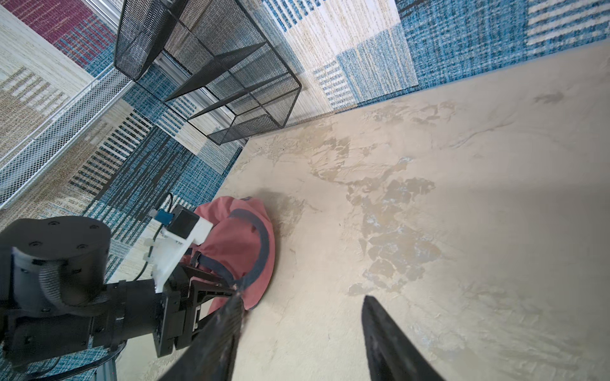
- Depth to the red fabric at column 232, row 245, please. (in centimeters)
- roughly 37.8 cm
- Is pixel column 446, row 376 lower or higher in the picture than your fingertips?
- lower
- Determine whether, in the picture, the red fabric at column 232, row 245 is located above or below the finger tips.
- above
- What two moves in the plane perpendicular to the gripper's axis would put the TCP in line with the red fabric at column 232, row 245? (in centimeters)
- left 11.9 cm, then down 16.7 cm
